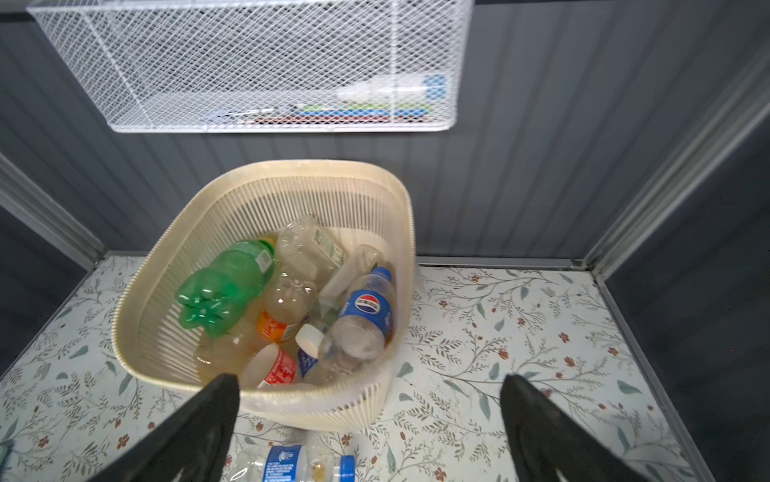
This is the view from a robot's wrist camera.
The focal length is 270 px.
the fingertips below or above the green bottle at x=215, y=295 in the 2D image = below
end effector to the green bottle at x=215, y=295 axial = 6.1 in
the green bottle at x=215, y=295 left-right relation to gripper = left
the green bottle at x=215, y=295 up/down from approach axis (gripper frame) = down 3.3 in
